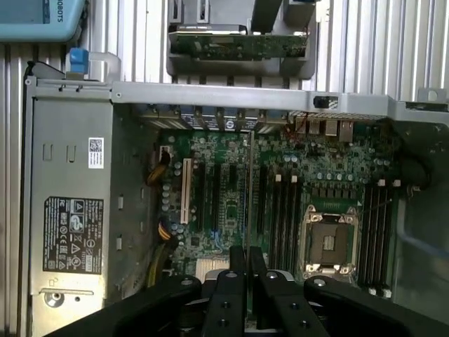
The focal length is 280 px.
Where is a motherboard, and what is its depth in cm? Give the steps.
Position in the image: (304, 192)
Edges: (160, 194), (394, 206)
Size in pixels = sqrt((394 - 160)^2 + (206 - 194)^2) = 234 px
Actual size ≈ 31.5 cm
Distance = focal length * actual size / size in pixels = 280 * 31.5 / 234 = 37.7 cm
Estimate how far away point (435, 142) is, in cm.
29.0
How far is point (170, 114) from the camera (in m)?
0.26
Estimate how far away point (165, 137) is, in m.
0.37
